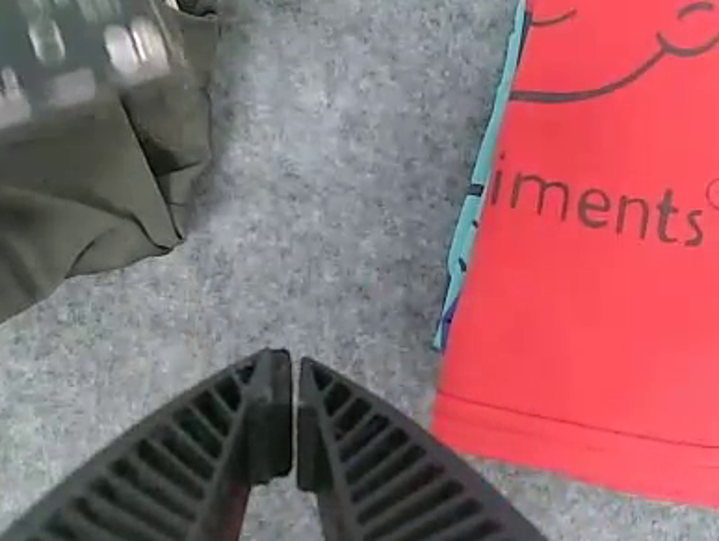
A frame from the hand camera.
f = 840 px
estimated depth of point 604,350: 27 cm
camera depth of the red shirt near 667,203: 27 cm
distance from camera to point 97,192: 27 cm
depth difference (point 378,237 farther than point 457,501): 21 cm
distance camera to point 123,233: 28 cm
distance camera to point 294,131: 30 cm
camera range to point 439,77: 31 cm
